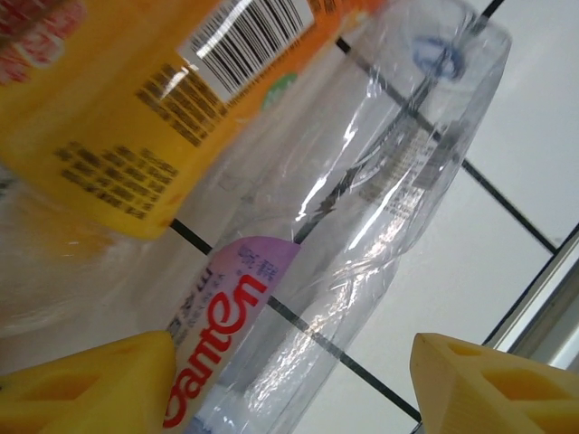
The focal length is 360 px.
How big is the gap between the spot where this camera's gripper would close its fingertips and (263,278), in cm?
2.0

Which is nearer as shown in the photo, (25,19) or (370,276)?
(25,19)

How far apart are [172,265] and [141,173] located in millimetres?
63

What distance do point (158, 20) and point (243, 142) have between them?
0.065m

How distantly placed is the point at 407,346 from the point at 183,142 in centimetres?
13.1

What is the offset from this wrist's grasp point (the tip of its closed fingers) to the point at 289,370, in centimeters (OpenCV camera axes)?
(0.0, 3.1, 5.9)

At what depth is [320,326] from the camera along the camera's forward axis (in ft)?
0.503

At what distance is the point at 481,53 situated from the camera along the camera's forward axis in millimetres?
155

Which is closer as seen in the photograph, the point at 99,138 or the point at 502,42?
the point at 99,138

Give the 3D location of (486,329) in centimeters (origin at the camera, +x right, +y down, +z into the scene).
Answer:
(9.2, 5.1, 16.5)

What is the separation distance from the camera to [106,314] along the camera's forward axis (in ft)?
0.461

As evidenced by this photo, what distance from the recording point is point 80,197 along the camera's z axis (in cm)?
8.2

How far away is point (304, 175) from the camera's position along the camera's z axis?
0.147 meters

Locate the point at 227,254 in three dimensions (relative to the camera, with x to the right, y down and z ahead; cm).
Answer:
(-1.7, 1.0, 10.1)

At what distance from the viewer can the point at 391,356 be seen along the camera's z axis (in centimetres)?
15.9

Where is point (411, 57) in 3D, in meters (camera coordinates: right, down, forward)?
(0.052, -0.068, 0.150)

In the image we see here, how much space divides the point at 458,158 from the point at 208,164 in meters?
0.111

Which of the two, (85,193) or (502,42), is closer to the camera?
(85,193)

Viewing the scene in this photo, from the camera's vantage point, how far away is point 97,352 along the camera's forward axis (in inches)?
3.05

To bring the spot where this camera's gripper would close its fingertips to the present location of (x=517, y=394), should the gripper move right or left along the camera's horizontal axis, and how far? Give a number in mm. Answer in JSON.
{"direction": "right", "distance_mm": 45}

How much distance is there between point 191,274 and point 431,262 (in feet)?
0.341

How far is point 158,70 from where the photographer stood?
83mm

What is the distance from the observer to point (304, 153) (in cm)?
14.7

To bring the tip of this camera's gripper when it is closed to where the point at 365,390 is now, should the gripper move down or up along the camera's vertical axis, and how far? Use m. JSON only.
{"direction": "down", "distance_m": 0.042}

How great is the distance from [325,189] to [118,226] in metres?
0.084
